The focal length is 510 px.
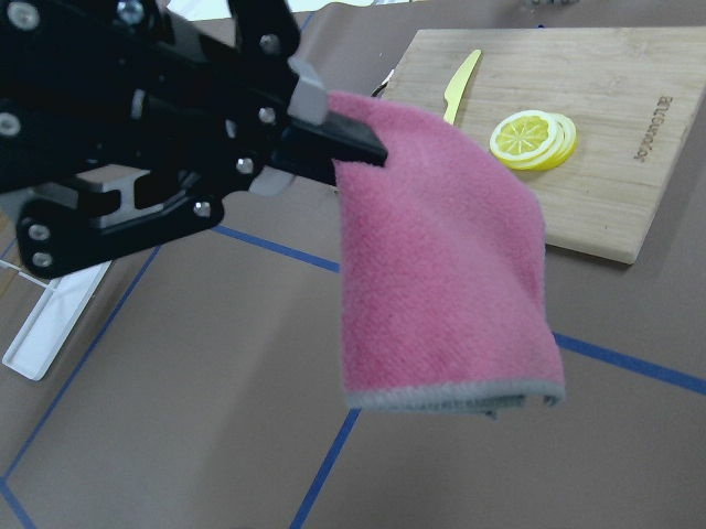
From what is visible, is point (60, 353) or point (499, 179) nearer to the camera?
point (499, 179)

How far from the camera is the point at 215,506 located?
1.534 ft

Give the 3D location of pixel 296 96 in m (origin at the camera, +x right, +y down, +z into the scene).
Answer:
(-0.017, -0.048, 0.146)

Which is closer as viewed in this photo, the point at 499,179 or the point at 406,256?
the point at 406,256

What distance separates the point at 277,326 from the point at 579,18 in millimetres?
459

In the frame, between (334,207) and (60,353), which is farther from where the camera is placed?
(60,353)

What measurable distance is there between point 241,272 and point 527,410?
0.358m

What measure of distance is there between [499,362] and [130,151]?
11.7cm

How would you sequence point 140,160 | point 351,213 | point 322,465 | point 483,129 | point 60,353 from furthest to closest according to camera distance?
1. point 60,353
2. point 483,129
3. point 322,465
4. point 351,213
5. point 140,160

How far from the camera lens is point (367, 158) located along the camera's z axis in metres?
0.163

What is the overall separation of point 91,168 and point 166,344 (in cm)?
51.3

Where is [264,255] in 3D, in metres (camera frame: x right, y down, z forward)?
(-0.106, -0.009, 0.599)

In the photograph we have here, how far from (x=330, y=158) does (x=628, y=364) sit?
1.013ft

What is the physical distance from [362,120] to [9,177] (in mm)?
103

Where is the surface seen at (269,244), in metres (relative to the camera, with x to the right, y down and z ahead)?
(-0.100, -0.022, 0.603)

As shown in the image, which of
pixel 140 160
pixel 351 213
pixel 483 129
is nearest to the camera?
pixel 140 160

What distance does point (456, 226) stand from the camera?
0.541 ft

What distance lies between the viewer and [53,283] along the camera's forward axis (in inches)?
30.67

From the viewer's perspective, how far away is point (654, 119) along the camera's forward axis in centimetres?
43.2

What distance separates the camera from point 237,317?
56.9 centimetres

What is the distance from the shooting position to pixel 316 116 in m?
0.152

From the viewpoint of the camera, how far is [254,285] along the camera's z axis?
581mm

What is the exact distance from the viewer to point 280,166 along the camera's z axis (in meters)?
0.155
